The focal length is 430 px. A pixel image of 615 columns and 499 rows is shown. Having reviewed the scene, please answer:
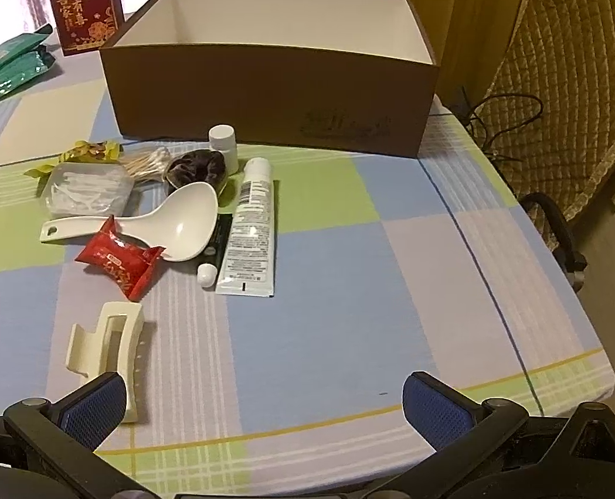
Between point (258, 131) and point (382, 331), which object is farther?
point (258, 131)

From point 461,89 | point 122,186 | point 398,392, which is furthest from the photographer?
point 461,89

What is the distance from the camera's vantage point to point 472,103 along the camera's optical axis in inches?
44.89

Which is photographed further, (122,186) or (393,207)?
(393,207)

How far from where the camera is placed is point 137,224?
1.206 feet

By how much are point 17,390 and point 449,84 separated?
1177 millimetres

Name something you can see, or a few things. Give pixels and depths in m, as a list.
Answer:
- brown box [268,99]: 0.432 m
- hair clip [109,343]: 0.294 m

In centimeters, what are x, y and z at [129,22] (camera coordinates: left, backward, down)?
(19.9, -43.1, -26.9)

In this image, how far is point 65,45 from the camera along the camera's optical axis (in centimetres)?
59.5

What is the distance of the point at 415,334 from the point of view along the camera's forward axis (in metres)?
0.334

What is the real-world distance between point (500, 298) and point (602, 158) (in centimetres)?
58.8

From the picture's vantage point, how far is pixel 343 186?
1.440 ft

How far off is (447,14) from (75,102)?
861 mm

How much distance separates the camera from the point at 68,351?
27.1cm

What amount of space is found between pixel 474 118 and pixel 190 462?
3.364ft

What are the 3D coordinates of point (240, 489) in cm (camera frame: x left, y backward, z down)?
(4.0, -25.0, 15.5)

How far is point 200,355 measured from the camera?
0.309m

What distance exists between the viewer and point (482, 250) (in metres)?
0.395
